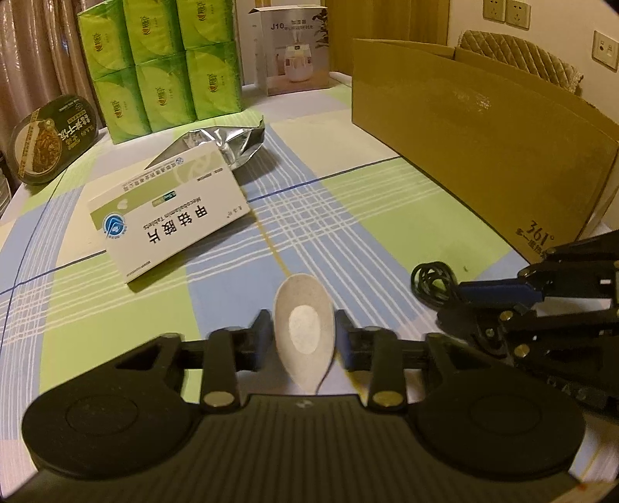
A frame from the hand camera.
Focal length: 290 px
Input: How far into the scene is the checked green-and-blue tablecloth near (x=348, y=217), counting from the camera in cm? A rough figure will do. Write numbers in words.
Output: Twenty-four centimetres
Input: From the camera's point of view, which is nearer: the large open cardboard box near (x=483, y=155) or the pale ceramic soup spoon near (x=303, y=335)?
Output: The pale ceramic soup spoon
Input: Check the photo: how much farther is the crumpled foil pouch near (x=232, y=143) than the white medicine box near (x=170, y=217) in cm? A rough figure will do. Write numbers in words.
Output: Seven centimetres
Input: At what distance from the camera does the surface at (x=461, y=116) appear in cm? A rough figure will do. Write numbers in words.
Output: Twenty-one centimetres
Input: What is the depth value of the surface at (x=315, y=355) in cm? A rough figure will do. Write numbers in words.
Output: Fourteen centimetres
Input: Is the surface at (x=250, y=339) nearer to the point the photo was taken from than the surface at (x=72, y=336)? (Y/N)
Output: Y
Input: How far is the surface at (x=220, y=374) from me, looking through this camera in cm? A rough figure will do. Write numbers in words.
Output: Seven centimetres
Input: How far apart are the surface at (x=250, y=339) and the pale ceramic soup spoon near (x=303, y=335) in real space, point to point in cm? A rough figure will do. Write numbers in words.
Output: Five centimetres
